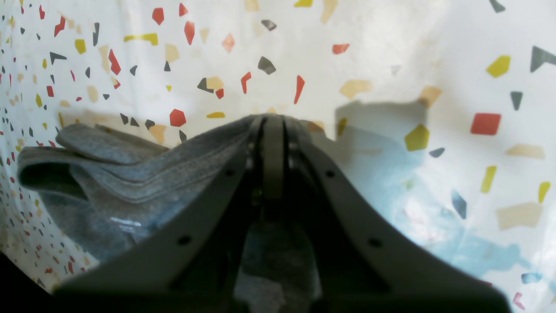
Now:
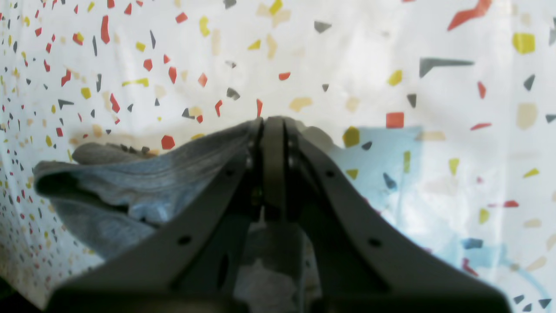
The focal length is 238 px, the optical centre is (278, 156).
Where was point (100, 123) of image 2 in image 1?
[96, 85]
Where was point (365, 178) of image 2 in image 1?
[426, 192]
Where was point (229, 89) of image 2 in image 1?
[262, 59]
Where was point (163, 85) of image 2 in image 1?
[176, 45]
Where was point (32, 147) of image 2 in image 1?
[22, 106]
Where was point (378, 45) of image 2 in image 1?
[485, 18]
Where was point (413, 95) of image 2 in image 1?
[518, 94]
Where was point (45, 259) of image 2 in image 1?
[36, 228]
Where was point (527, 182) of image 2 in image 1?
out of view
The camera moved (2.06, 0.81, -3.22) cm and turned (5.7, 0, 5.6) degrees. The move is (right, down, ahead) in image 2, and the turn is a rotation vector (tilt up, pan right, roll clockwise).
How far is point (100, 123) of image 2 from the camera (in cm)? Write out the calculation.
In image 1: (96, 85)
Lens distortion: small
Without the rotation = (96, 85) rotated by (-5.7, 0, -5.6) degrees = (95, 128)
Disparity in x = 95 - 100 = -5 px, too small to triangulate
Depth by eye: about 21.4 cm
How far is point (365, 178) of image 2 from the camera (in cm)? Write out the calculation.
In image 1: (426, 192)
Lens distortion: small
Without the rotation = (426, 192) rotated by (-5.7, 0, -5.6) degrees = (433, 202)
Disparity in x = 433 - 365 = 68 px
Pixels from centre = 433 - 278 = 155 px
Depth = (focal length * move right - pixels from centre * move ahead) / disparity = (238 * 2.06 - 155 * (-3.22)) / 68 = (490.28 - (-499.1)) / 68 = 989.38 / 68 = 14.5 cm
